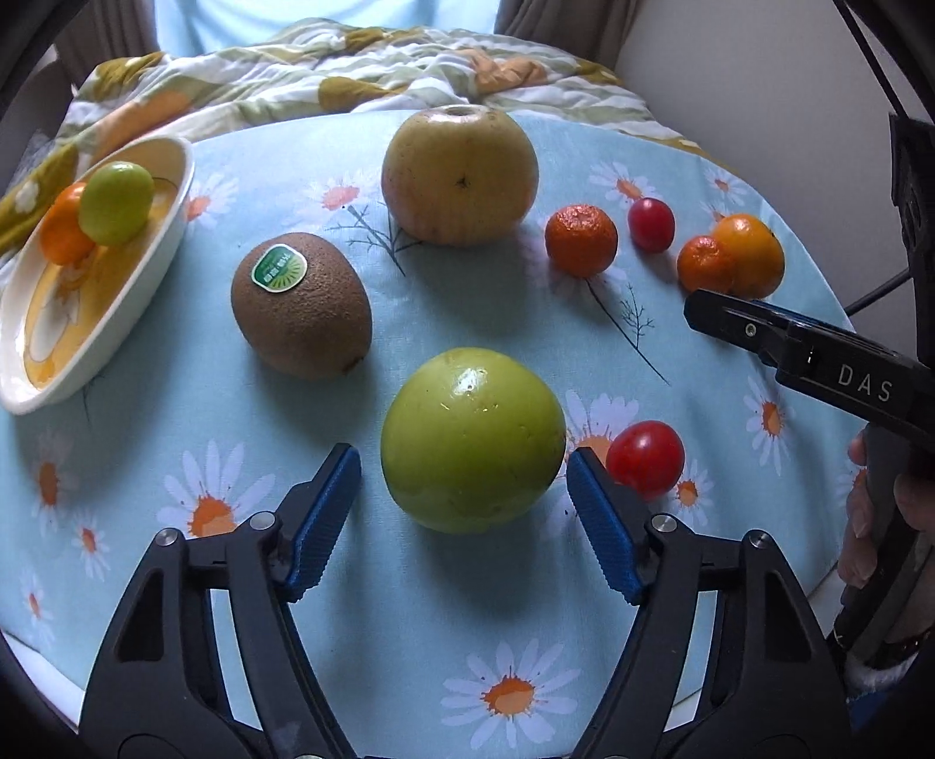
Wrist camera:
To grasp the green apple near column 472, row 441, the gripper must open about five centimetres.
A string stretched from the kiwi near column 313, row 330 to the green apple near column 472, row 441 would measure six centimetres.
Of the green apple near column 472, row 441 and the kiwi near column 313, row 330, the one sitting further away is the kiwi.
